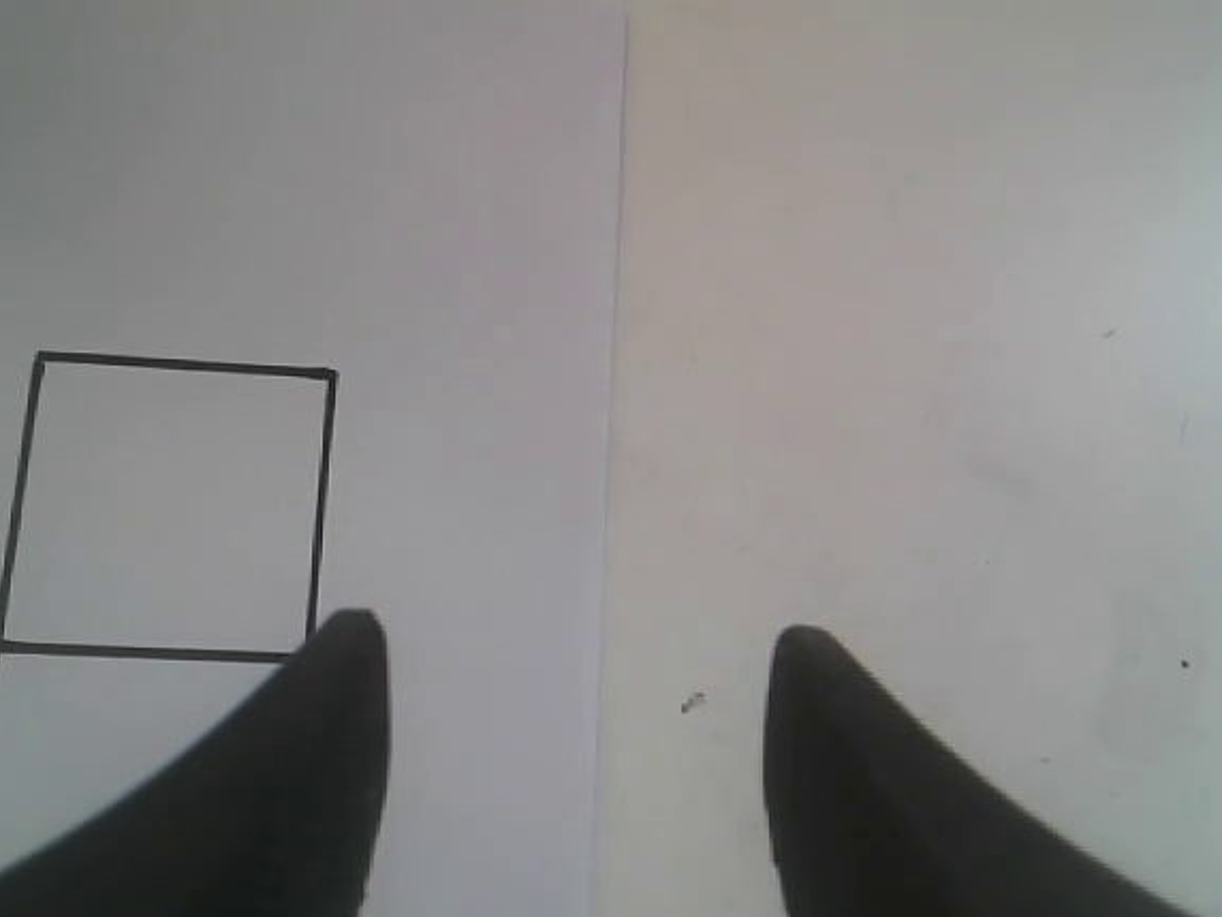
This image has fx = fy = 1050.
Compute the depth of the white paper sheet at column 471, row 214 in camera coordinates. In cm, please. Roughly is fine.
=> 33
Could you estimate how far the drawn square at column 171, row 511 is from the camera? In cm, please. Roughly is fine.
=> 30
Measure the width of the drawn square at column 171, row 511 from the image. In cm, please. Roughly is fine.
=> 9
